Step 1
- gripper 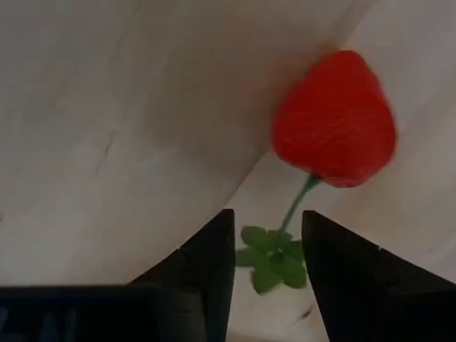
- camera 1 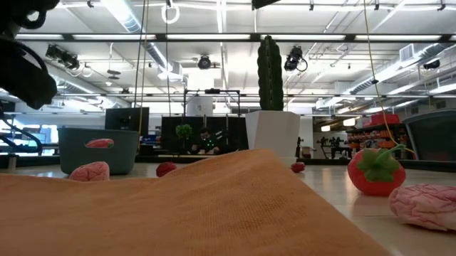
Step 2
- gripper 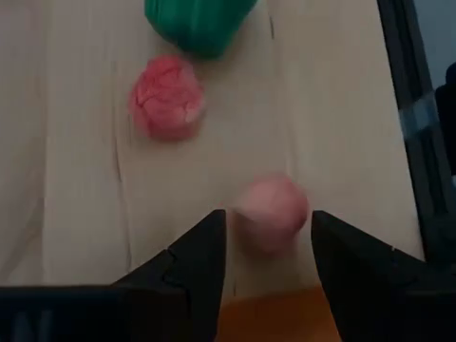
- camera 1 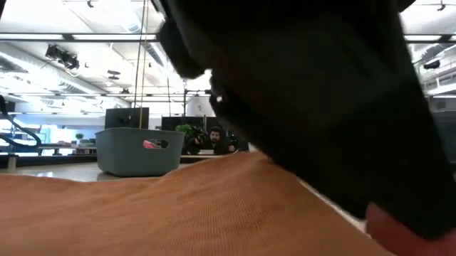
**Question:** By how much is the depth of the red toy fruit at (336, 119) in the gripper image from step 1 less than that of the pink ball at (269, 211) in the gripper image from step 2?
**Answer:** 28 millimeters

